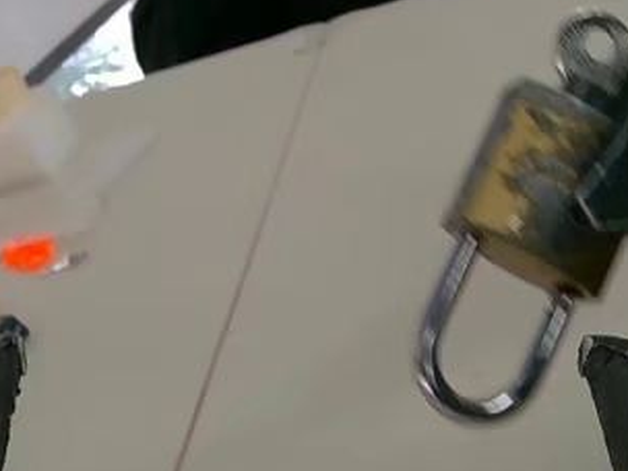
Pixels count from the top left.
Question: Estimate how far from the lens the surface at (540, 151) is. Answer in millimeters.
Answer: Around 125 millimeters

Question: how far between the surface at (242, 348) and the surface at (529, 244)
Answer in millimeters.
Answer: Around 262 millimeters

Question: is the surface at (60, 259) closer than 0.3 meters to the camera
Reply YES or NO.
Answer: NO

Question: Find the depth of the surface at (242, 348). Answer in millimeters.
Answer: Around 372 millimeters

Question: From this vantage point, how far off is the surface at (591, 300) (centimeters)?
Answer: Around 12.4 centimeters

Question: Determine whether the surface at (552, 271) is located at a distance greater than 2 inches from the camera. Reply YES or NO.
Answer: YES

